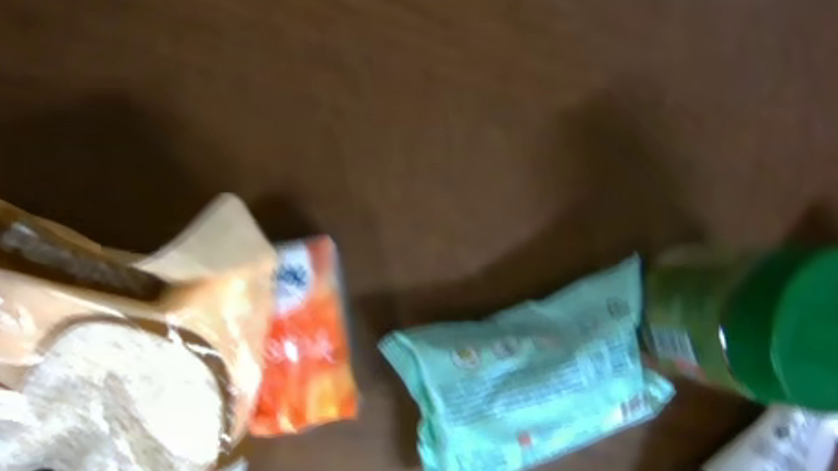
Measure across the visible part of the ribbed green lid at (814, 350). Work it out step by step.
True size ≈ 6.2 cm
Endpoints: (814, 250), (814, 407)
Size in pixels = 407 - 250 = 157 px
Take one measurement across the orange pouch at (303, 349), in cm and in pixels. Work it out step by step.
True size ≈ 7.7 cm
Endpoints: (303, 240), (303, 429)
Size in pixels = 429 - 240 = 189 px
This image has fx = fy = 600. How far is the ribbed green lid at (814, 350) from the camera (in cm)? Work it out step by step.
Distance from the camera = focal length × true size / size in pixels = 600 × 6.2 / 157 = 23.7 cm
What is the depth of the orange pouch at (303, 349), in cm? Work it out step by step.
Distance from the camera = focal length × true size / size in pixels = 600 × 7.7 / 189 = 24.4 cm
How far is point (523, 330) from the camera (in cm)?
26.5
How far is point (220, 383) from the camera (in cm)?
23.8
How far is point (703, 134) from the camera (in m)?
0.308
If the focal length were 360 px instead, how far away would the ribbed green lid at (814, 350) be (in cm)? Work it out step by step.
Distance from the camera = focal length × true size / size in pixels = 360 × 6.2 / 157 = 14.2 cm
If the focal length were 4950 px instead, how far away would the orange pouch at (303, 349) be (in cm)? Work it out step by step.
Distance from the camera = focal length × true size / size in pixels = 4950 × 7.7 / 189 = 201.7 cm
